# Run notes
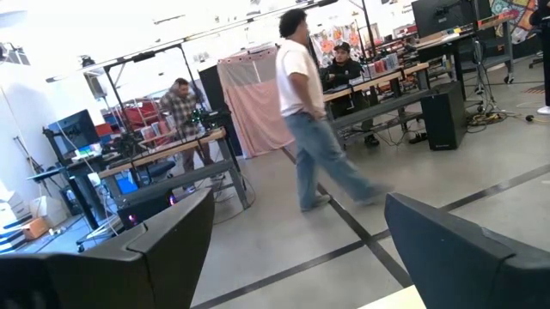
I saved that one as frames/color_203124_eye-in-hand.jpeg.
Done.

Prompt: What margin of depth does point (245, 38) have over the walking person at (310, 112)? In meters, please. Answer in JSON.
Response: {"value_m": 2.93}

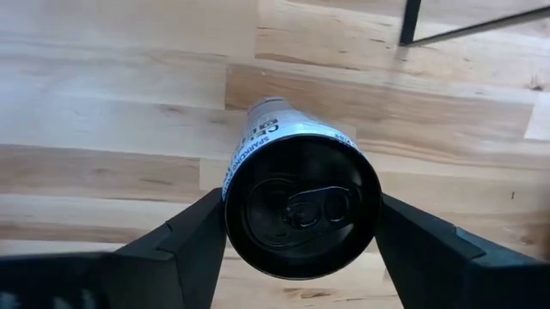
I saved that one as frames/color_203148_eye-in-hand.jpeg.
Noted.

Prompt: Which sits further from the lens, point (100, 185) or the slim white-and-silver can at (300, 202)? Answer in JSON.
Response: {"value": "point (100, 185)"}

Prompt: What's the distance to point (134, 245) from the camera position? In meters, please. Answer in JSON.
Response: {"value_m": 0.06}

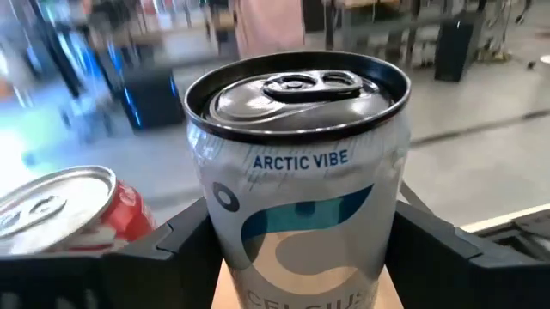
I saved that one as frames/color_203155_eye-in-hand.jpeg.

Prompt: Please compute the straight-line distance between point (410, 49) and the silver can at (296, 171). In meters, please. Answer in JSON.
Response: {"value_m": 3.95}

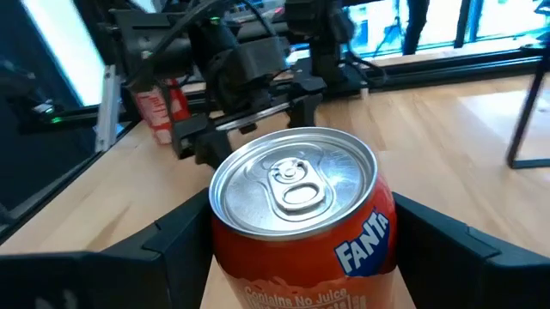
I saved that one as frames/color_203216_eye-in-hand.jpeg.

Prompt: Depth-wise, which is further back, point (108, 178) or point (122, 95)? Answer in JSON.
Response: {"value": "point (122, 95)"}

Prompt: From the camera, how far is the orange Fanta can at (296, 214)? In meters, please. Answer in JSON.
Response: {"value_m": 0.07}

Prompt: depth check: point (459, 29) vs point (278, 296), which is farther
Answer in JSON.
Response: {"value": "point (459, 29)"}

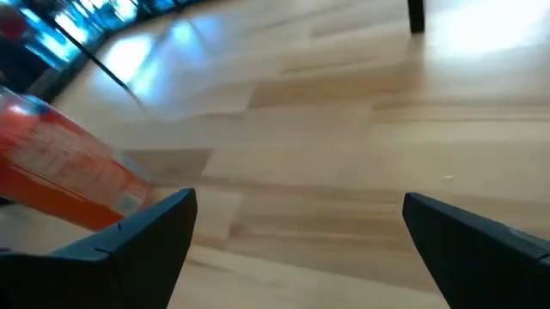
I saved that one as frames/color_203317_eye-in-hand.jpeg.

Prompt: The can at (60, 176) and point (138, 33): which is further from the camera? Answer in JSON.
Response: {"value": "point (138, 33)"}

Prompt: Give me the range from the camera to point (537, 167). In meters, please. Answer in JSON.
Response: {"value_m": 0.14}

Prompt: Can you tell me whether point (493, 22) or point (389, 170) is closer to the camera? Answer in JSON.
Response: {"value": "point (389, 170)"}

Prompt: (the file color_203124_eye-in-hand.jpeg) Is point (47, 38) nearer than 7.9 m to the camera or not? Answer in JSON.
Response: {"value": true}

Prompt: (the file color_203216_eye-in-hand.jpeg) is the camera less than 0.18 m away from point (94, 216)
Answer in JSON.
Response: {"value": false}

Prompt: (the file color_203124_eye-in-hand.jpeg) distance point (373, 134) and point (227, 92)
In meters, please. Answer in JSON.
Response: {"value_m": 2.62}

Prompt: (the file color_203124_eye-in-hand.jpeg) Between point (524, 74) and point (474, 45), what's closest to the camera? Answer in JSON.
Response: {"value": "point (474, 45)"}

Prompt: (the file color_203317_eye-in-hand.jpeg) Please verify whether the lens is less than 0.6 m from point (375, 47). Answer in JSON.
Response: {"value": true}

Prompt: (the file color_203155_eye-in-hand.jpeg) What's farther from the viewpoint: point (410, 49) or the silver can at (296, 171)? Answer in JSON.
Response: {"value": "point (410, 49)"}

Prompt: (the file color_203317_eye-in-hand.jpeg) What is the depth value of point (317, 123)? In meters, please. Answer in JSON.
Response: {"value_m": 0.22}

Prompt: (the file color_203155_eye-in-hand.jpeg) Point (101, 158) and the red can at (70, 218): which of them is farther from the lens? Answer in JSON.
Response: {"value": "point (101, 158)"}

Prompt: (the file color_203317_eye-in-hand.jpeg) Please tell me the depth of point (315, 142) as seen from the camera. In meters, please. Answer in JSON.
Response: {"value_m": 0.21}

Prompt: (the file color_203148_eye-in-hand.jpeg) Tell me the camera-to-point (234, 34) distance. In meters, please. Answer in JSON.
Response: {"value_m": 0.22}

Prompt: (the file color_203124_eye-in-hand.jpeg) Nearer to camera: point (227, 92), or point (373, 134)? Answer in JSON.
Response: {"value": "point (373, 134)"}

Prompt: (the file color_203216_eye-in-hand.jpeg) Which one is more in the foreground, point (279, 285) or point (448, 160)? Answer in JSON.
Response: {"value": "point (279, 285)"}

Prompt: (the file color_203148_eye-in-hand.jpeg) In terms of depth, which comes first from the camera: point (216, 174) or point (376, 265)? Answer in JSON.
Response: {"value": "point (216, 174)"}

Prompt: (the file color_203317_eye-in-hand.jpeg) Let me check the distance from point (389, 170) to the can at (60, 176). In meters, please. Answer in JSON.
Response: {"value_m": 0.21}

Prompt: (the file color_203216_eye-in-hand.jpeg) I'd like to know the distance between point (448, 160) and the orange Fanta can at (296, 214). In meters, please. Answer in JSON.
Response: {"value_m": 0.28}

